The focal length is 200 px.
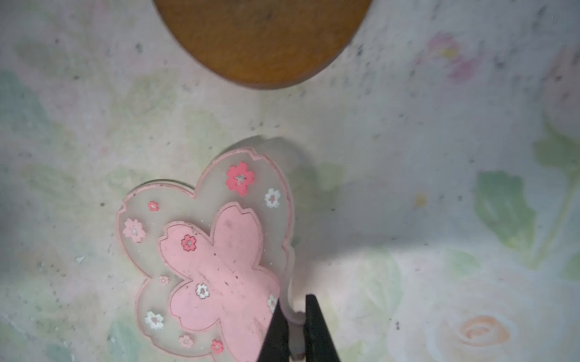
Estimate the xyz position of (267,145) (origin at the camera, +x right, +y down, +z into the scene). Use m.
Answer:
(-0.015, -0.023, 0.116)

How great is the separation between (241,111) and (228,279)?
0.094 metres

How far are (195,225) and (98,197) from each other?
2.59 inches

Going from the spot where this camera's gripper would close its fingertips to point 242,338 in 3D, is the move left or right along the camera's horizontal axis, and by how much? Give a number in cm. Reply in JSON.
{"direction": "left", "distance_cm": 3.3}

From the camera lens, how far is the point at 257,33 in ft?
0.319

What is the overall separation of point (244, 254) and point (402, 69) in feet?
0.415

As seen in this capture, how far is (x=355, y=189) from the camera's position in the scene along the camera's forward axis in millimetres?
118

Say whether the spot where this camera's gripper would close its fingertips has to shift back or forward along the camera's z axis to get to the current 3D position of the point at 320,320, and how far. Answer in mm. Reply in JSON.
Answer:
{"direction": "back", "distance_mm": 18}

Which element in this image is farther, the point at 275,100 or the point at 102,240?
the point at 102,240

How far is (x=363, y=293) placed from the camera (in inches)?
5.15

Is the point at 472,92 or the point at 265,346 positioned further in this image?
the point at 472,92

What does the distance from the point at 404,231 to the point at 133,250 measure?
17.2 centimetres

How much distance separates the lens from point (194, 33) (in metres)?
0.099

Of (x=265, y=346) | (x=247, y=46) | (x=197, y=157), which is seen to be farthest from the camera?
(x=197, y=157)

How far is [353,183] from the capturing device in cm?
11.7

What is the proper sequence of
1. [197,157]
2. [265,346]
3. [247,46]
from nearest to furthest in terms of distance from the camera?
[265,346], [247,46], [197,157]

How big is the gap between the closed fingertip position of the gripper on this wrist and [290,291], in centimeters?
0.6

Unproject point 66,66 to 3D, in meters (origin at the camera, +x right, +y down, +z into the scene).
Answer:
(-0.129, -0.065, 0.115)

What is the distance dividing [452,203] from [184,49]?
0.537 feet

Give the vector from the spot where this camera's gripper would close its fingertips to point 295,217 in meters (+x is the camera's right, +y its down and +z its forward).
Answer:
(0.001, -0.034, 0.029)

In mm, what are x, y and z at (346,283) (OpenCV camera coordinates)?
(33, 56, 130)

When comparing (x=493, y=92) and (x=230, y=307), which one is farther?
(x=230, y=307)

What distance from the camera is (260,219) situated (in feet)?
0.374

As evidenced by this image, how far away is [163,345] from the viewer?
0.481 ft

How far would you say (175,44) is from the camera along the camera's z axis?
0.109 meters

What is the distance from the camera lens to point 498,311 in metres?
0.128

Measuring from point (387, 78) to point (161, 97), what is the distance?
12.3 cm
